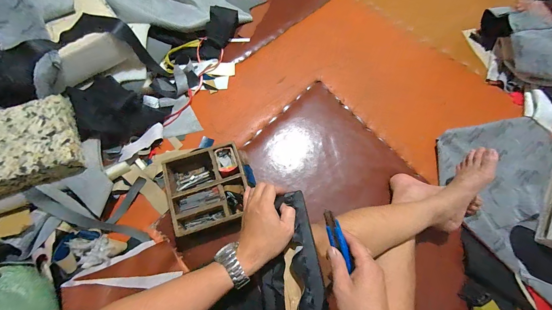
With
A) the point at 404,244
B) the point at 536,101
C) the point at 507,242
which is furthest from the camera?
the point at 536,101

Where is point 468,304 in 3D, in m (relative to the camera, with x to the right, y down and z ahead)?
(0.509, 0.394, 0.622)

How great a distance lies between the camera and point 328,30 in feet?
3.15

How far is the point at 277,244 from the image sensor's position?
1.242 feet

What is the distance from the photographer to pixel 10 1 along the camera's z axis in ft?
2.29

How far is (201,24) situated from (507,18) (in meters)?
1.09

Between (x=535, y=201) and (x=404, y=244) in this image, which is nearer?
(x=404, y=244)

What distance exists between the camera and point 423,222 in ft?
1.95

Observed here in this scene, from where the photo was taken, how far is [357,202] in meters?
0.72

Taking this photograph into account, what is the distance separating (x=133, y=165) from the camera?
0.73 m

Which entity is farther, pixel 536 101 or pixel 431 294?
pixel 536 101

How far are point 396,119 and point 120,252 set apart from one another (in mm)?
943

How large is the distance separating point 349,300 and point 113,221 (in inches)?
27.36

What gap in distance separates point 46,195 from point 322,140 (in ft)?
2.60

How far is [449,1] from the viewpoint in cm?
100.9

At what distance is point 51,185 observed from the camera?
0.61 meters

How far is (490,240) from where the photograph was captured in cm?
67.1

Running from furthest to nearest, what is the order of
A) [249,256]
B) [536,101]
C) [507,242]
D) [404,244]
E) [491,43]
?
[491,43]
[536,101]
[507,242]
[404,244]
[249,256]

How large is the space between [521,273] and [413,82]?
66.8 centimetres

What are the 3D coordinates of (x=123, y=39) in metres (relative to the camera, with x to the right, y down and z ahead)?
(-0.468, -0.353, 0.721)

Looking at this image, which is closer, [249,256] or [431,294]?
[249,256]

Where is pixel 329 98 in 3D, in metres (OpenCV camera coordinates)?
(0.196, -0.207, 0.860)

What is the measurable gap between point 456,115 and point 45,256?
1300 millimetres
